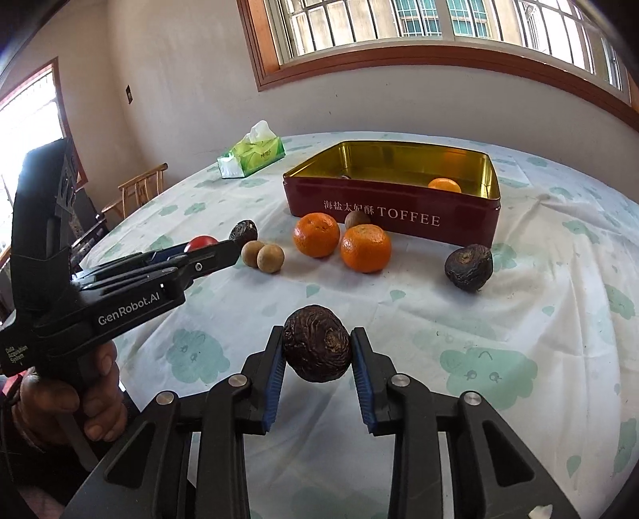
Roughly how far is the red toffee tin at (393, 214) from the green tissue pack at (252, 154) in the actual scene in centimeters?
37.8
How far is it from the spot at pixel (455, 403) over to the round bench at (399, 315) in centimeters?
9.5
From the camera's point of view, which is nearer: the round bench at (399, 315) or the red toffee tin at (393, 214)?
round bench
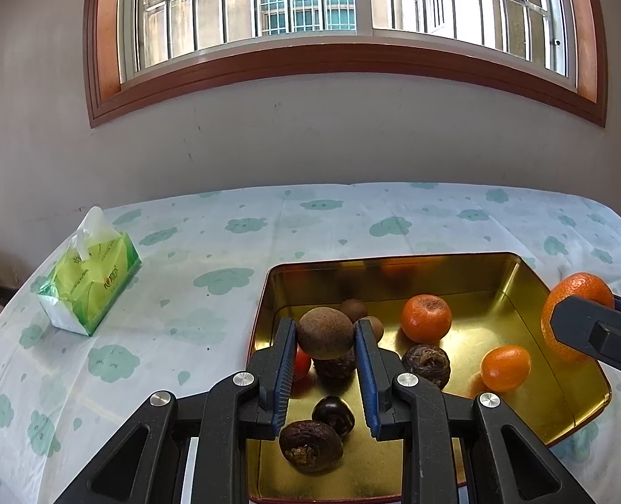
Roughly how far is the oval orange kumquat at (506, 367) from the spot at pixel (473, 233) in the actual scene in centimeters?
24.5
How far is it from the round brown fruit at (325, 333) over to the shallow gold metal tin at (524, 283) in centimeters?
21.2
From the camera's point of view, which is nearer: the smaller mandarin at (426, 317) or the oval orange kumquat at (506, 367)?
oval orange kumquat
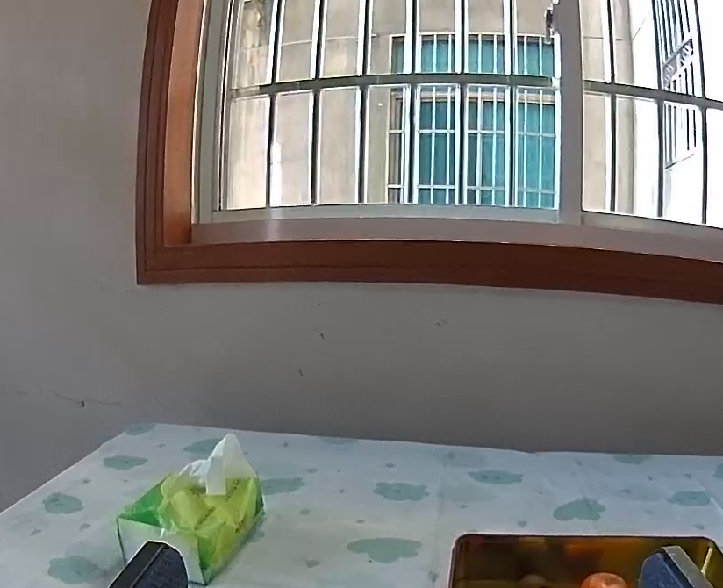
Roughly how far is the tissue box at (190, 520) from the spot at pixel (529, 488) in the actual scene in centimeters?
39.1
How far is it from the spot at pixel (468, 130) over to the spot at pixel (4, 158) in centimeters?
104.4
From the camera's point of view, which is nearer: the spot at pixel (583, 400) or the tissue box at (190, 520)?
tissue box at (190, 520)
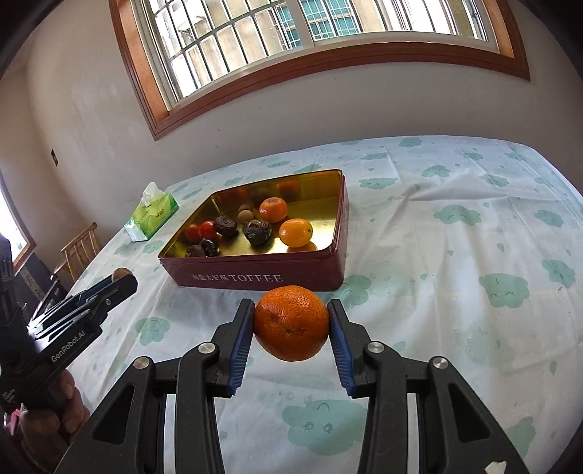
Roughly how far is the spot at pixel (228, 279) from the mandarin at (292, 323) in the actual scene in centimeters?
15.7
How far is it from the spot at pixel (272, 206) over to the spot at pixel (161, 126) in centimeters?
85.8
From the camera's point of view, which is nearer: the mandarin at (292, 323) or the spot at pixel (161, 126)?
mandarin at (292, 323)
